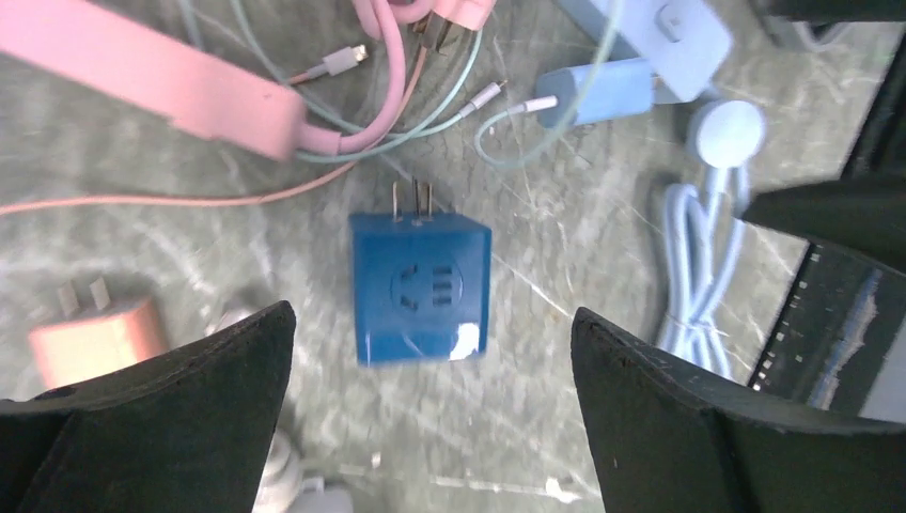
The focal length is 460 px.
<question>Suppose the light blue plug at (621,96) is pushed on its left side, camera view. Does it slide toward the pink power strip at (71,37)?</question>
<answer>no</answer>
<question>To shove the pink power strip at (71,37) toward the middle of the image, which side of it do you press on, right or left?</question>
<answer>left</answer>
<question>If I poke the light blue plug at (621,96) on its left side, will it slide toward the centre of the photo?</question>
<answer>no</answer>
